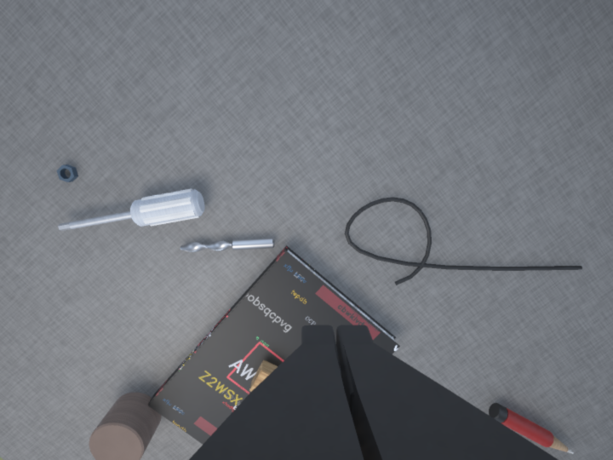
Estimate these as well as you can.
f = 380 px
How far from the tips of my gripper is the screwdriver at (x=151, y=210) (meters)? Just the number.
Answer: 0.238
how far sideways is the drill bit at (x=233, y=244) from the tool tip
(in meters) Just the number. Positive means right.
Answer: -0.069
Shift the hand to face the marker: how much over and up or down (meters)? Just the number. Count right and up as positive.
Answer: +0.203, -0.196
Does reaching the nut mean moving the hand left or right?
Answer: left
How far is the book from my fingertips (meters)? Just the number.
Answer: 0.236
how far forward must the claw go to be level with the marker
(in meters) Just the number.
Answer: 0.206
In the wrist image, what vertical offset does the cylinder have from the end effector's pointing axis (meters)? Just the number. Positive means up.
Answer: -0.172
